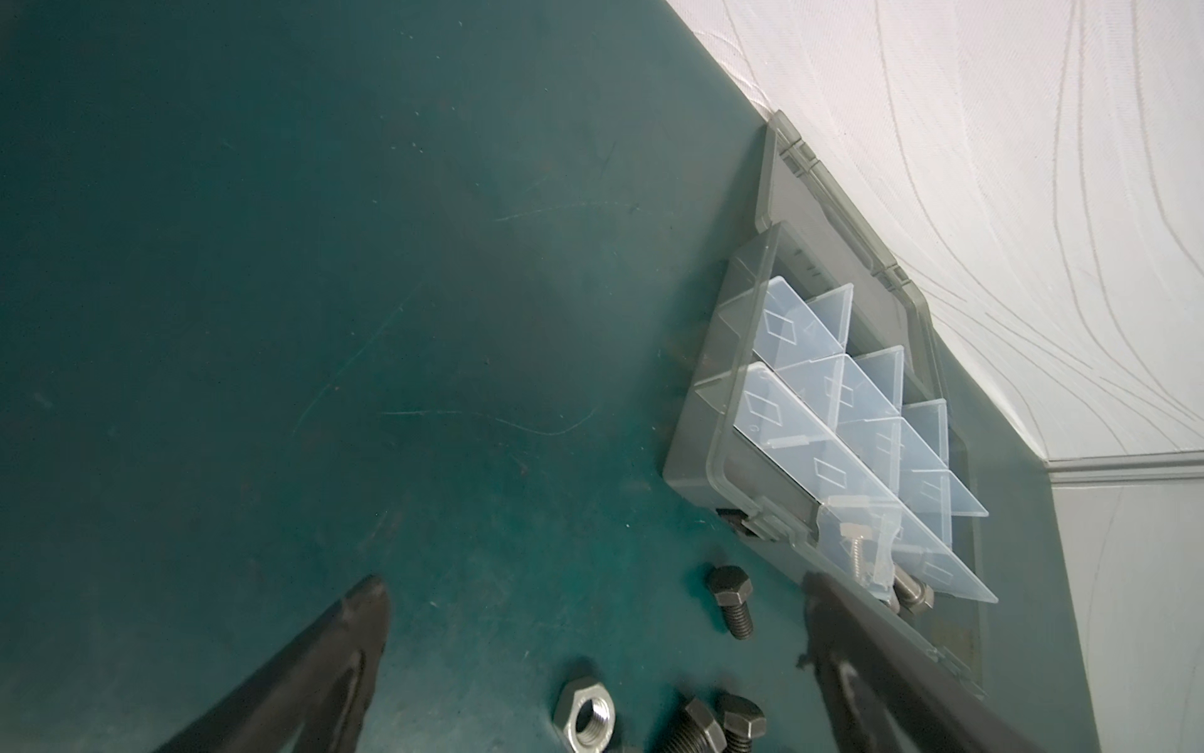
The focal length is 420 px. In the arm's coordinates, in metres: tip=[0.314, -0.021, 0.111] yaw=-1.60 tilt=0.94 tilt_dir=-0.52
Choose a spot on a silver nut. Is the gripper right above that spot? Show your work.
Silver nut: at (583, 696)
Where the gripper would land: (455, 567)
Offset right in the image: about 0.055 m
Offset up in the image: about -0.049 m
Image right, in the arm's axes = (cos(yaw), sin(yaw)) = (cos(-1.60), sin(-1.60)) = (-0.029, -1.000)
Image up, in the arm's axes = (-sin(yaw), cos(yaw)) = (1.000, -0.029)
Move = offset right * image right + offset up * image up = 0.055 * (-0.029, -1.000) + (-0.049) * (1.000, -0.029) = (-0.051, -0.054) m
Target = tip + move = (0.314, -0.021) + (-0.051, -0.054) = (0.263, -0.075) m
Distance to move = sqrt((-0.051)^2 + (-0.054)^2) = 0.074 m
Lined up (within 0.02 m)? 0.074 >= 0.02, so no
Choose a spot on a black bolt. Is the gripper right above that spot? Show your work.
Black bolt: at (729, 584)
Where the gripper would land: (455, 567)
Offset right in the image: about 0.147 m
Offset up in the image: about -0.015 m
Image right, in the arm's axes = (cos(yaw), sin(yaw)) = (cos(-1.60), sin(-1.60)) = (-0.029, -1.000)
Image up, in the arm's axes = (-sin(yaw), cos(yaw)) = (1.000, -0.029)
Move = offset right * image right + offset up * image up = 0.147 * (-0.029, -1.000) + (-0.015) * (1.000, -0.029) = (-0.019, -0.147) m
Target = tip + move = (0.314, -0.021) + (-0.019, -0.147) = (0.295, -0.168) m
Distance to move = sqrt((-0.019)^2 + (-0.147)^2) = 0.148 m
Lined up (within 0.02 m)? 0.148 >= 0.02, so no
